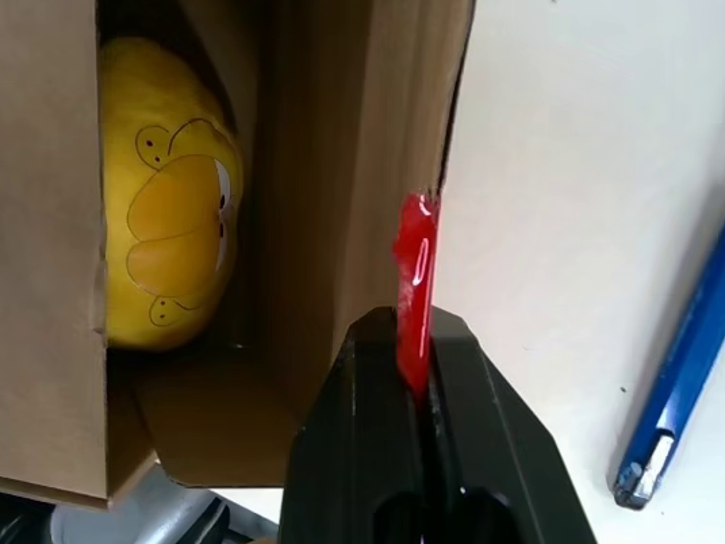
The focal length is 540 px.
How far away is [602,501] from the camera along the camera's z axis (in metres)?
0.217

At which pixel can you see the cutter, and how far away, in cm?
(705,343), 19.0 cm

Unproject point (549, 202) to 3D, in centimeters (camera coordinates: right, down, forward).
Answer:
(6.8, -2.5, 19.1)

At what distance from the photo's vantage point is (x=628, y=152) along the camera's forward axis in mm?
185

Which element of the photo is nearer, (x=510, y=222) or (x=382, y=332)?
(x=382, y=332)

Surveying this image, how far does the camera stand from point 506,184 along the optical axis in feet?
0.626

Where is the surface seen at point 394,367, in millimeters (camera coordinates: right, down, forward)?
(4, 12, 68)

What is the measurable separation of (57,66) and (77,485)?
7.9 centimetres

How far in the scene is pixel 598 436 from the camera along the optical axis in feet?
0.690

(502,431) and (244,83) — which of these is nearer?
(502,431)

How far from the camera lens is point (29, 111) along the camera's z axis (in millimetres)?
85

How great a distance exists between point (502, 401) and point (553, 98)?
0.149 m

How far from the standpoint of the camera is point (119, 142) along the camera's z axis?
128mm

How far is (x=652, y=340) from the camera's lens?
199mm

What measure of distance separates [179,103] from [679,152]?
165 millimetres

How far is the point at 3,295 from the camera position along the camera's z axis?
0.310 feet
